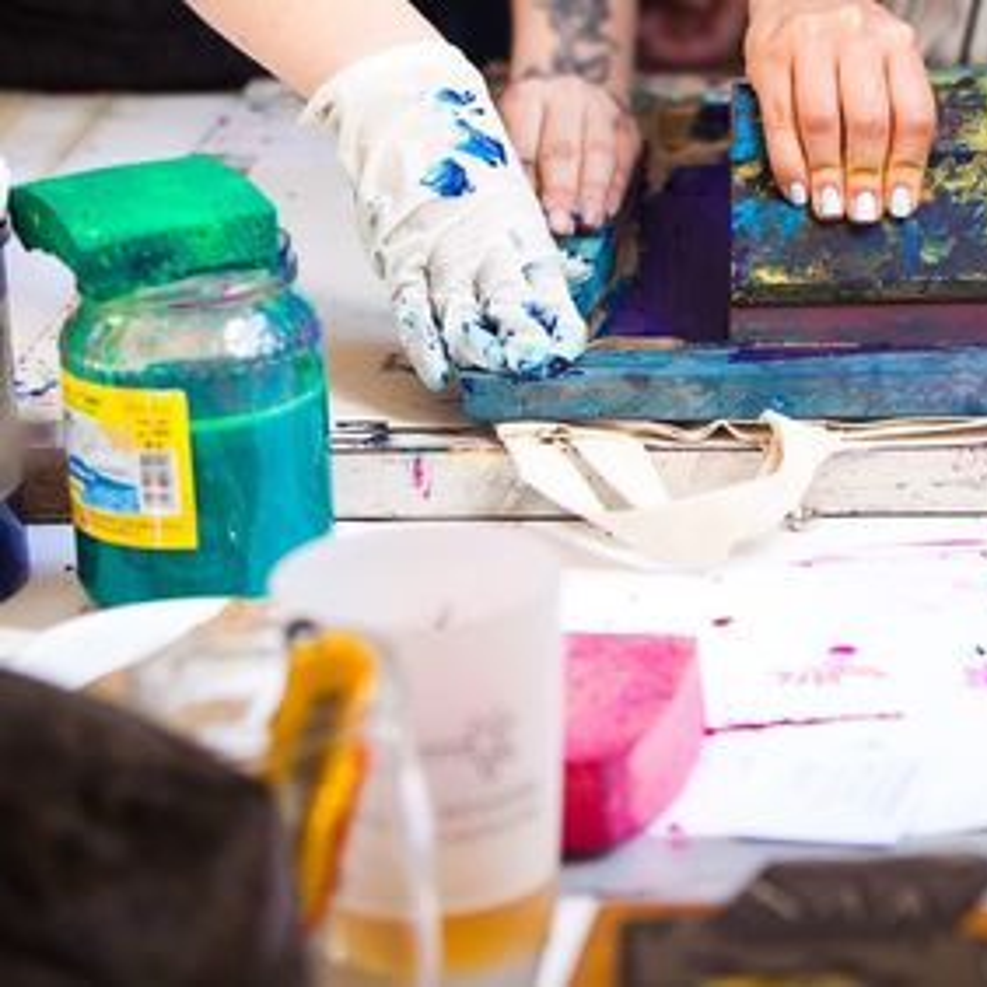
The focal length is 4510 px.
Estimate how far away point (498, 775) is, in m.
1.404
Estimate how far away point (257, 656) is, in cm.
138.7
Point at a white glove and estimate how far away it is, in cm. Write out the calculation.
Pixel: (449, 215)
Endpoints: (376, 54), (523, 376)
Size in pixels = √((523 - 376)² + (376 - 54)²) = 354 px
Physical size ≈ 14.3 cm
Distance from the camera = focal length · physical size / size in pixels = 4510 · 14.3 / 354 = 182.2 cm
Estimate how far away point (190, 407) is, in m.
1.631
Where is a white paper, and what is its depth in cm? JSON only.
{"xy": [974, 680], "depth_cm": 164.0}
